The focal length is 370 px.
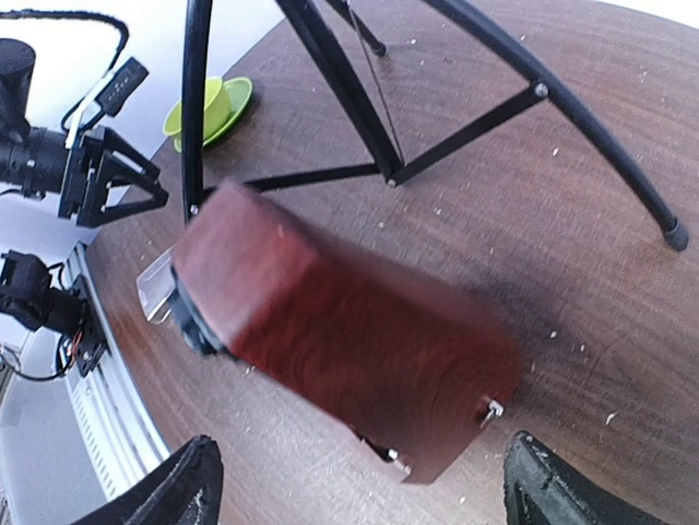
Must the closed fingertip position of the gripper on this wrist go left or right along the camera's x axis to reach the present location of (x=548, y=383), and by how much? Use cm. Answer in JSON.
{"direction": "right", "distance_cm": 11.9}

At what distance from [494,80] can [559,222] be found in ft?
0.580

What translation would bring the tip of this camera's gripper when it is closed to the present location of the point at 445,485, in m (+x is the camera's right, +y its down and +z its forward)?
(0.055, 0.087, 0.107)

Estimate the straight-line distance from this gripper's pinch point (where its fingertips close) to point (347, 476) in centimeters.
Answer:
16.4

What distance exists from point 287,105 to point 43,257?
56.1cm

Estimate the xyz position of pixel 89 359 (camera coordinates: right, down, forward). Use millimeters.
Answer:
(-350, 131, 389)

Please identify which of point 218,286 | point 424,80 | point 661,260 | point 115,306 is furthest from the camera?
point 115,306

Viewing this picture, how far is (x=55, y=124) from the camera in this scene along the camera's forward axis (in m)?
0.463

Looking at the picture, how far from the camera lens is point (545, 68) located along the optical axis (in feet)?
0.472

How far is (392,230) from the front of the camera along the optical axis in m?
0.300

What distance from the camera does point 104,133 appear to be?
0.284 m

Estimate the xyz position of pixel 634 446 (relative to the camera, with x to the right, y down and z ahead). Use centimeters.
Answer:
(16.8, 11.2, 15.9)

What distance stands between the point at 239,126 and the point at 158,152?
0.207 metres

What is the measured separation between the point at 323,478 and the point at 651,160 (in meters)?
0.352

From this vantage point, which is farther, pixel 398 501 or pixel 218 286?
pixel 398 501

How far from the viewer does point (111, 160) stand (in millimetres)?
250

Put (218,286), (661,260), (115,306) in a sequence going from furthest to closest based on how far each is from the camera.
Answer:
(115,306)
(661,260)
(218,286)

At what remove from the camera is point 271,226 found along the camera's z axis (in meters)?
0.070

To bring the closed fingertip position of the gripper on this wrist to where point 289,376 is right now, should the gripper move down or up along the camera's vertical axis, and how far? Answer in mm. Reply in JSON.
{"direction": "up", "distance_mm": 30}

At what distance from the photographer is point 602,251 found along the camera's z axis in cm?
21.9

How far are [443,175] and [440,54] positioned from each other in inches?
7.35

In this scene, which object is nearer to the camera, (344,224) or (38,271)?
(344,224)

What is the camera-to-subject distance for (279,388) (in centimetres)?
27.7

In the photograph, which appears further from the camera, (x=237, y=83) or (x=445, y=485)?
(x=237, y=83)

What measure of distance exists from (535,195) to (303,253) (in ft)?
0.811

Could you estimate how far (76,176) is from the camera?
9.47 inches

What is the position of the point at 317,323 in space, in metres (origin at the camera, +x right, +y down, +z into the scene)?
(-0.008, 0.013, 0.074)
